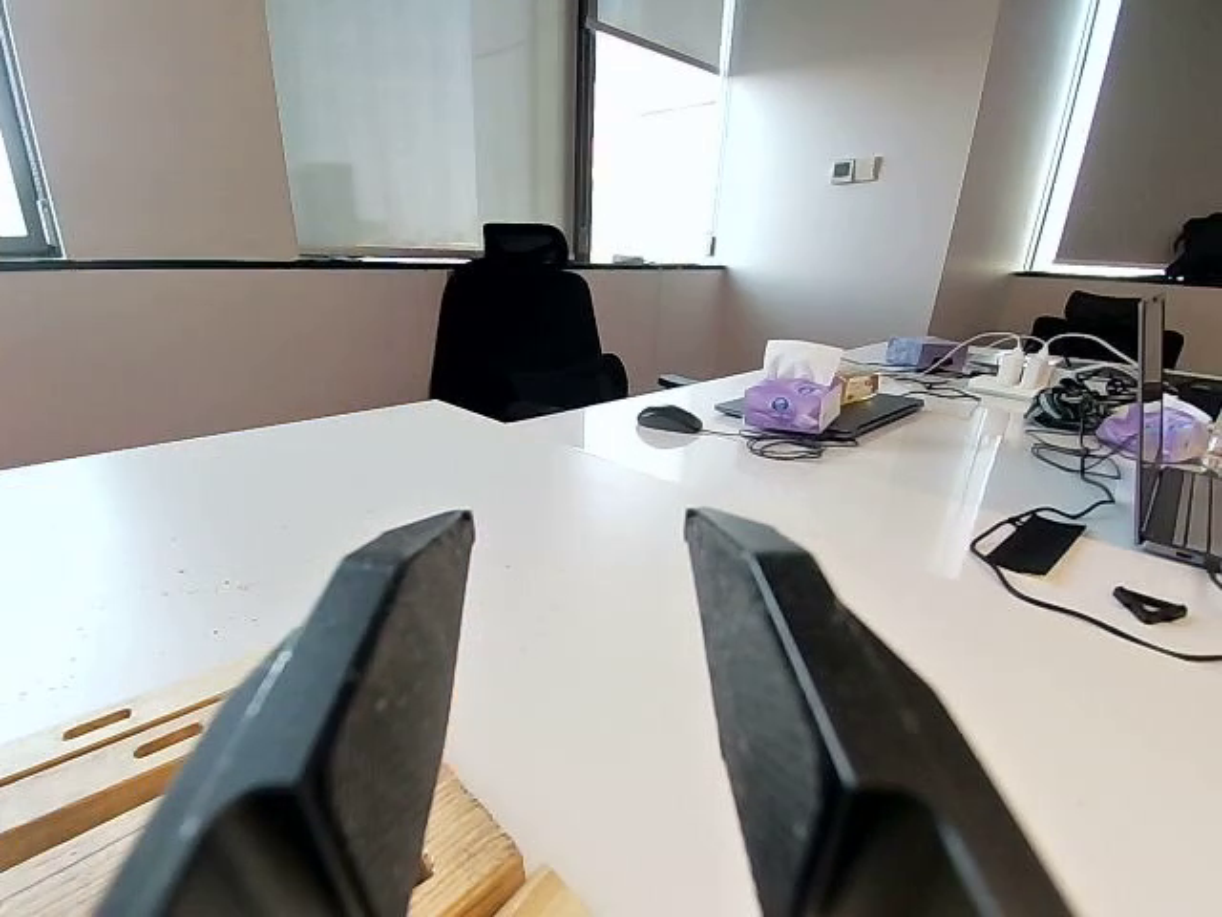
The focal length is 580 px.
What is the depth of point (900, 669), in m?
0.06
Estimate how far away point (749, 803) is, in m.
0.07
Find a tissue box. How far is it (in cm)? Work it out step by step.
Pixel: (787, 405)
Edges: (745, 405), (841, 405)
Size in the image = 841 - 745 = 96 px
True size: about 13.5 cm
Distance = focal length * true size / size in the image = 580 * 13.5 / 96 = 81.6 cm
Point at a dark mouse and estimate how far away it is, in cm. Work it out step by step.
Pixel: (669, 419)
Edges: (638, 419), (699, 419)
Size in the image = 699 - 638 = 61 px
True size: about 9.3 cm
Distance = focal length * true size / size in the image = 580 * 9.3 / 61 = 88.4 cm
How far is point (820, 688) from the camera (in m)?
0.06
